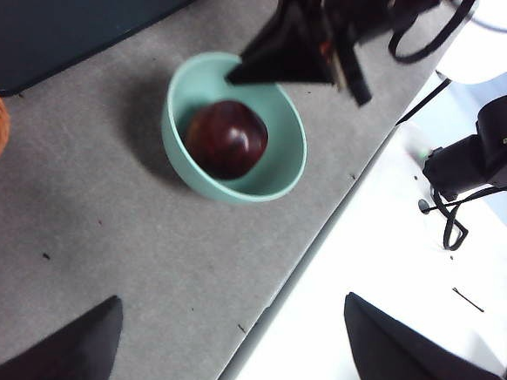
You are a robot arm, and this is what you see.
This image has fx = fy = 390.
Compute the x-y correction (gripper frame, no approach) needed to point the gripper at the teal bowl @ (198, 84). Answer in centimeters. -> Left 3.1 cm; up 5.3 cm
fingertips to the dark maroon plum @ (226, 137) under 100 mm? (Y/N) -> N
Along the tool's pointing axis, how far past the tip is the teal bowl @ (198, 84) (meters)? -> ~0.230 m
